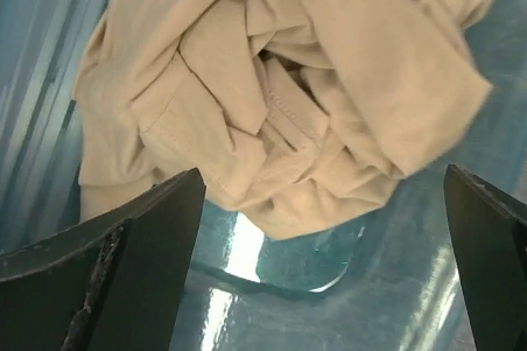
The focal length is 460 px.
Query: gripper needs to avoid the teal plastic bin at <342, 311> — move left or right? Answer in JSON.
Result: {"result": "left"}
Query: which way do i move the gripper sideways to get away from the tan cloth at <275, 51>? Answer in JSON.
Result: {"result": "right"}
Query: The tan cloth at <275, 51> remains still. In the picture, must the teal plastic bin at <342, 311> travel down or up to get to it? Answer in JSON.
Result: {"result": "up"}
